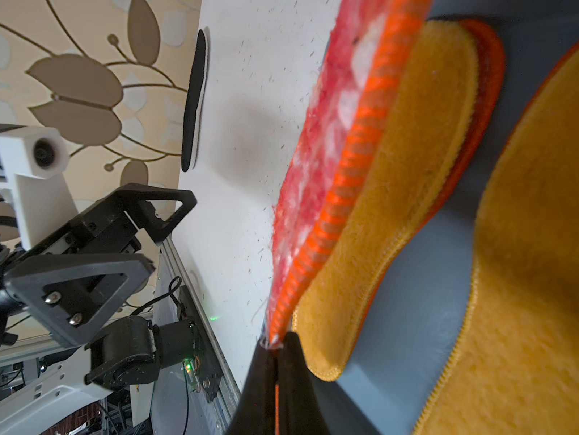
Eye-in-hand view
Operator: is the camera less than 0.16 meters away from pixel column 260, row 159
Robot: No
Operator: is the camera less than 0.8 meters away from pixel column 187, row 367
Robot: Yes
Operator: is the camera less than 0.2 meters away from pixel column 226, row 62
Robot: No
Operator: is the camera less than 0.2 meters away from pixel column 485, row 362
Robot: Yes
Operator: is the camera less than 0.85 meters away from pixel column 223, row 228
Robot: Yes
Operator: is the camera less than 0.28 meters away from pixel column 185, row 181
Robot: No
